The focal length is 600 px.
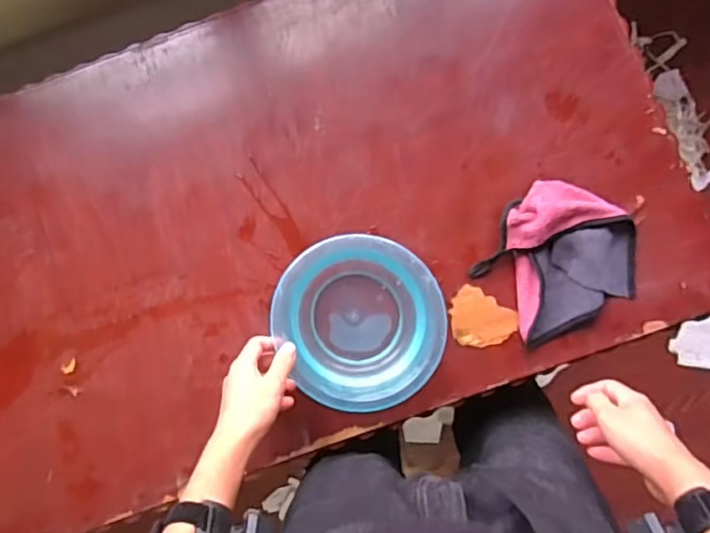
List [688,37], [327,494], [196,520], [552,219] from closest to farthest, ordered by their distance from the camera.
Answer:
1. [196,520]
2. [327,494]
3. [552,219]
4. [688,37]

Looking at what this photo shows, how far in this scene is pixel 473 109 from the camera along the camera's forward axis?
0.785 m

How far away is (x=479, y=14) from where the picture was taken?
77.9 cm

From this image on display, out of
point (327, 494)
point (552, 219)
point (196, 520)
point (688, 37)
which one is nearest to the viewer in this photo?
point (196, 520)

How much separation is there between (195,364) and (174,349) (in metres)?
0.035

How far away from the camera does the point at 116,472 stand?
2.558 feet

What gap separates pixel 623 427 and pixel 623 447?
1.9cm

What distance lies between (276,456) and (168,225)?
32.5cm

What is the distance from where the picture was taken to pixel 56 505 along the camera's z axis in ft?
2.510

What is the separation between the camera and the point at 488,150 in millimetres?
788

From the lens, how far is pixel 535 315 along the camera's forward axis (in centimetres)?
78.0

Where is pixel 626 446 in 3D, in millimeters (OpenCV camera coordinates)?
(255, 168, 631)

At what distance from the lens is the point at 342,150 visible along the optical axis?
2.566 feet

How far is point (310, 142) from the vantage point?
2.555 ft

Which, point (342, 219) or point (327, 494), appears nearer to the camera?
point (327, 494)

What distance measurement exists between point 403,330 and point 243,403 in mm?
228

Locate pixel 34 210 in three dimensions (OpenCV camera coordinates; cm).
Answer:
(-42.8, -7.4, 76.1)

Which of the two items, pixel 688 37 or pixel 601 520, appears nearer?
pixel 601 520

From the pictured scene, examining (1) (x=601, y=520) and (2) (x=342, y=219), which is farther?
(2) (x=342, y=219)

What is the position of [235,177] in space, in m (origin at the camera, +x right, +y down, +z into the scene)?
(-0.159, -0.117, 0.772)

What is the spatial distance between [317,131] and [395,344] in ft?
0.946

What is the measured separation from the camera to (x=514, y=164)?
0.792m

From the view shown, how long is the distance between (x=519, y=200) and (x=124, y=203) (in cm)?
50.8
